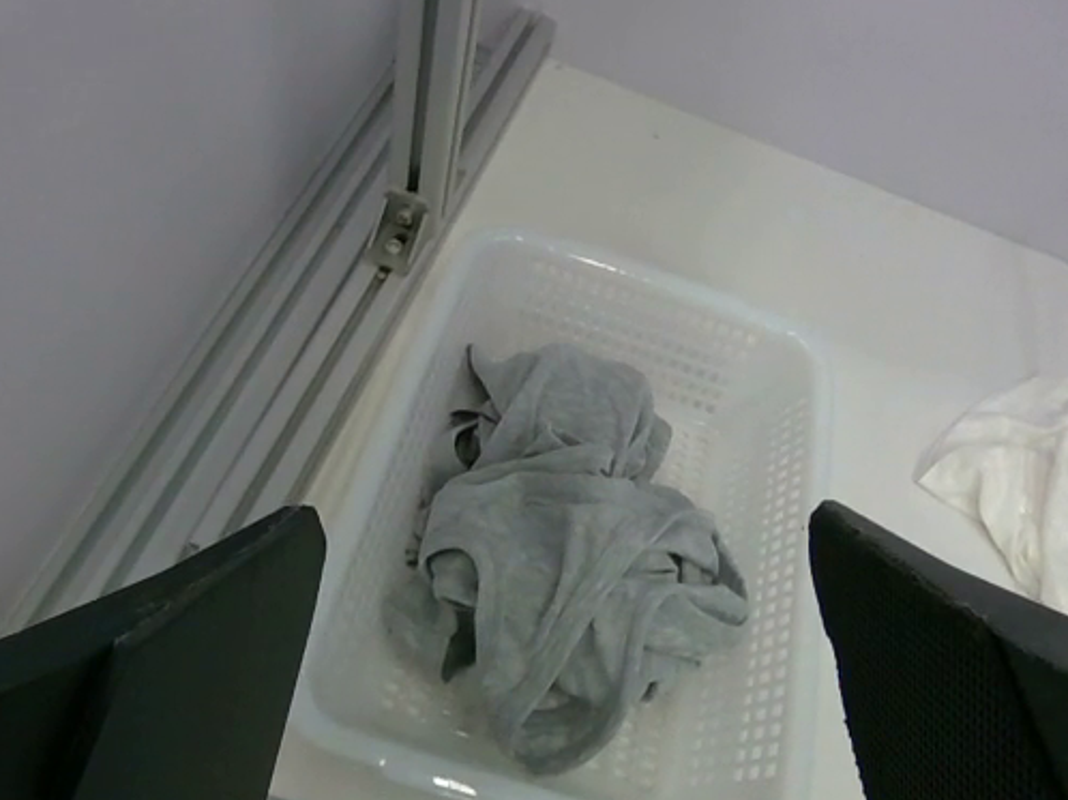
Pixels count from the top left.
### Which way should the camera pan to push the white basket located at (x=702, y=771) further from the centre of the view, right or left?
left

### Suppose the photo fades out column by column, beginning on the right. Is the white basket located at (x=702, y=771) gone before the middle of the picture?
yes

